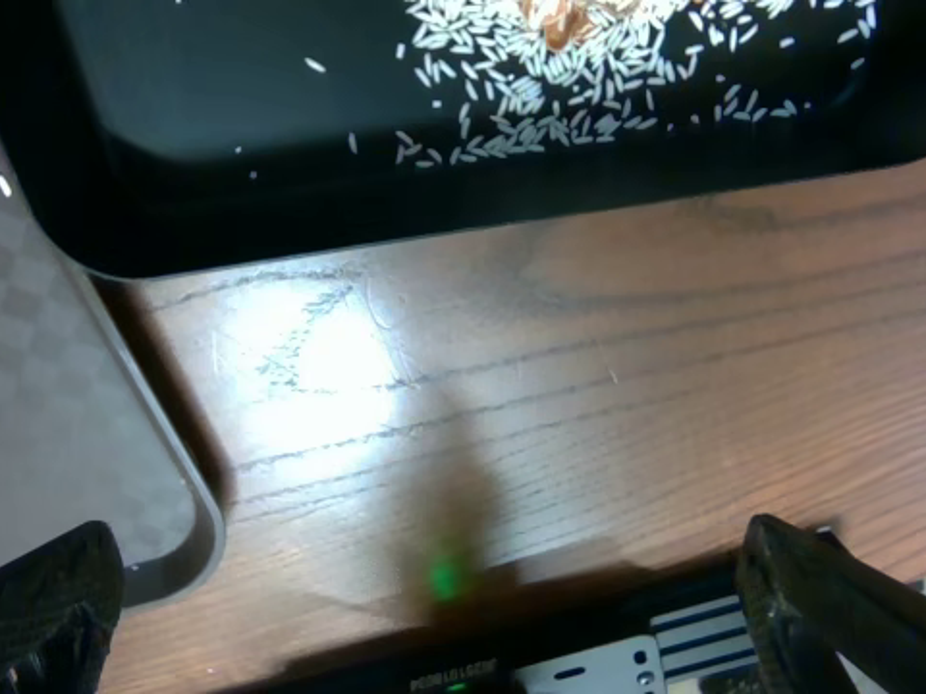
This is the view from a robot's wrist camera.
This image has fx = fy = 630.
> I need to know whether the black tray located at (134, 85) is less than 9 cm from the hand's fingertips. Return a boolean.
False
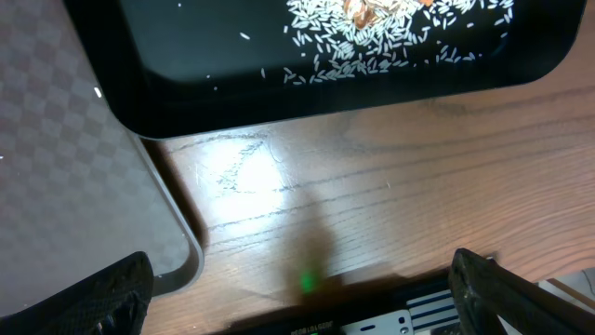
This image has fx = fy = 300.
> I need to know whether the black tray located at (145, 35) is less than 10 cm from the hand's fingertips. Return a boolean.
False
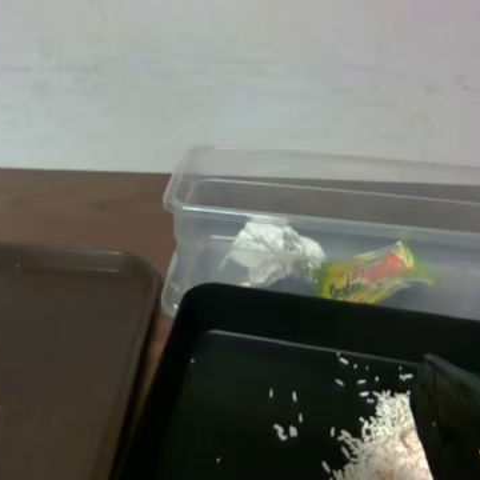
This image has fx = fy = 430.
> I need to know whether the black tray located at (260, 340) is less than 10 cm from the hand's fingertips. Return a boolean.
False
